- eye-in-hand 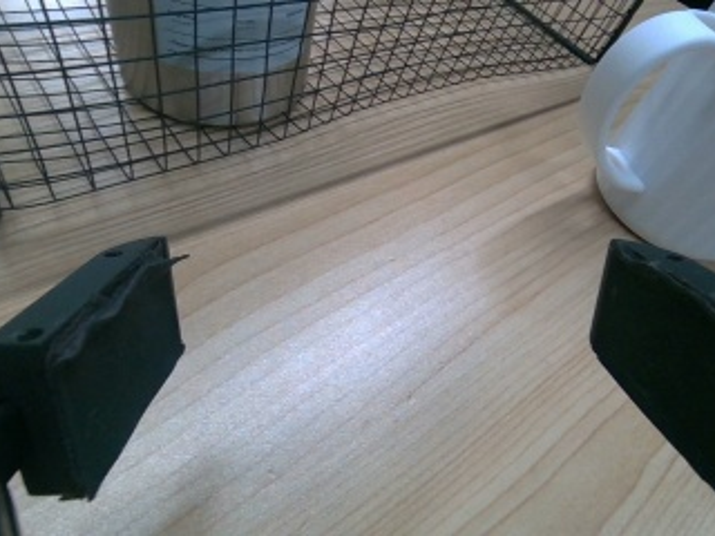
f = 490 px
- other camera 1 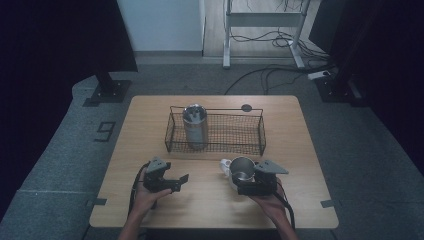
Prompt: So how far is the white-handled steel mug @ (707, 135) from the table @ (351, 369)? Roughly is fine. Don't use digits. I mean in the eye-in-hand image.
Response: seventeen centimetres

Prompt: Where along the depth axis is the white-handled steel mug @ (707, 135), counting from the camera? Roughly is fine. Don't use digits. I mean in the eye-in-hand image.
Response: nineteen centimetres

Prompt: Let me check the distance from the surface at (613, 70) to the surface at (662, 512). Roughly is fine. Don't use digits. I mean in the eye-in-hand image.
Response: fifteen centimetres

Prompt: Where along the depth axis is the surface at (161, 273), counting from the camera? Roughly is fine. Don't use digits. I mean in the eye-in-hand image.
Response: nine centimetres

